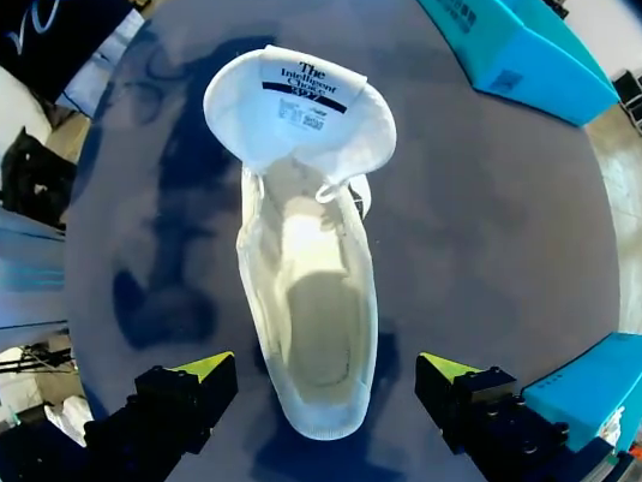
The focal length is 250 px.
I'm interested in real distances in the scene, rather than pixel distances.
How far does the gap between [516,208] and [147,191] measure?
445mm

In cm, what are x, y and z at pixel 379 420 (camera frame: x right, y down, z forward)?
(6.0, 18.1, 20.5)

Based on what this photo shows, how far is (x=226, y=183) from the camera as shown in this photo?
0.248 meters

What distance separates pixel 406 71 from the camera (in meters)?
0.269

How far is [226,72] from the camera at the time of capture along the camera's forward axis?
0.222ft

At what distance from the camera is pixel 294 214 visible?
0.726ft

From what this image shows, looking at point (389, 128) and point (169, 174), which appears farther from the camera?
point (169, 174)

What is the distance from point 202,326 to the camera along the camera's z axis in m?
0.225

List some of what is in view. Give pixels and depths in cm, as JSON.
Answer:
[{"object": "shoe", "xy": [311, 272], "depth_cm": 22.2}]

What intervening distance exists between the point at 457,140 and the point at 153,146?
378 mm

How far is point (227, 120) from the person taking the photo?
3.51 inches

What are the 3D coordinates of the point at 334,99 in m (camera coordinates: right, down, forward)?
(0.005, -0.055, 0.086)

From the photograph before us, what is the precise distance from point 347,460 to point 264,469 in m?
0.098

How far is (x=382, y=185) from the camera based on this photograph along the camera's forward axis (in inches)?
9.57

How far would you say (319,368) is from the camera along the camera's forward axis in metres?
0.214

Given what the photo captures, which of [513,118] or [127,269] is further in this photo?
[513,118]

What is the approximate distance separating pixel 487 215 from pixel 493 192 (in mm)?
32

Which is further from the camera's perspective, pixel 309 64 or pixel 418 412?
pixel 418 412
